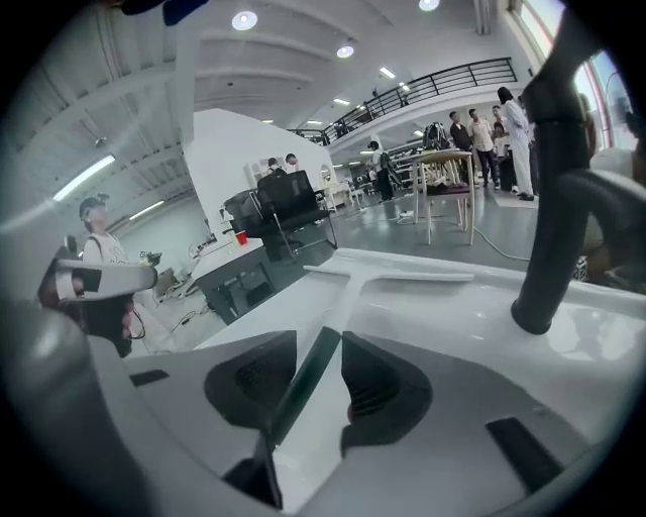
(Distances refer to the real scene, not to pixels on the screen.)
Between the spot at (222,160) and the spot at (246,220), the distance is 1.80m.
The spot at (252,150) lies at a distance from the spot at (247,192) of about 1.81m.
A straight line from the spot at (266,154) to the spot at (214,182) would be 1.54m long.
